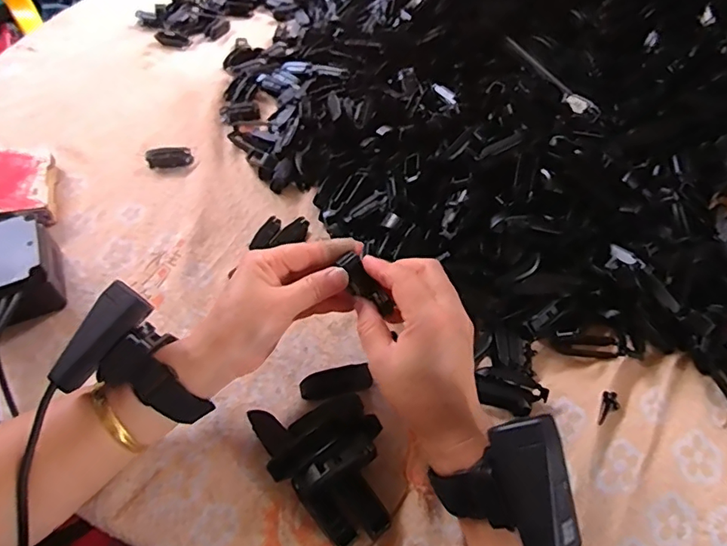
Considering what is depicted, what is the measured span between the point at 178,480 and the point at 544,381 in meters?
0.29

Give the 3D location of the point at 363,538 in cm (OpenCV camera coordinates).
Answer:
(0.0, 17.6, 33.2)

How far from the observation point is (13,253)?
419 mm

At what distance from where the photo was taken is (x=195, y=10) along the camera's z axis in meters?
0.80

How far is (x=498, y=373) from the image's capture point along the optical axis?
402mm

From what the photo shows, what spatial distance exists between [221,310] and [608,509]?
11.75 inches

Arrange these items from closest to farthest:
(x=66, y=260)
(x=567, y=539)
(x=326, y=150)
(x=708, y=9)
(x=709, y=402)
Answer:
(x=567, y=539) → (x=709, y=402) → (x=66, y=260) → (x=326, y=150) → (x=708, y=9)

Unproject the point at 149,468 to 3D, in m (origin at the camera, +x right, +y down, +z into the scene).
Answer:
(-0.154, 0.141, 0.360)

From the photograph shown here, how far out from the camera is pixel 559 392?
39.3cm

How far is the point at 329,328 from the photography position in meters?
0.44

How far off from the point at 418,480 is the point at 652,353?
0.763 ft

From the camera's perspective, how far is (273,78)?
667mm

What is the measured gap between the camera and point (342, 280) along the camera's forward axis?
13.78 inches

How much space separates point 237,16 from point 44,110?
338 millimetres

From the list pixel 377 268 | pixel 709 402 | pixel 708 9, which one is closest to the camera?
pixel 377 268

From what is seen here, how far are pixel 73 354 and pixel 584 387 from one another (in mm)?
363

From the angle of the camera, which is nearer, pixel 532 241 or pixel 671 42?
pixel 532 241

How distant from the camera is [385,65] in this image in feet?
2.10

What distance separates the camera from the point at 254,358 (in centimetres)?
34.4

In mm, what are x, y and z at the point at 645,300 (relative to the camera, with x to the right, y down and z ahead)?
(237, 23, 422)

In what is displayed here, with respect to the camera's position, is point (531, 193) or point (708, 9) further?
point (708, 9)

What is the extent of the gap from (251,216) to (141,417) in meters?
0.25
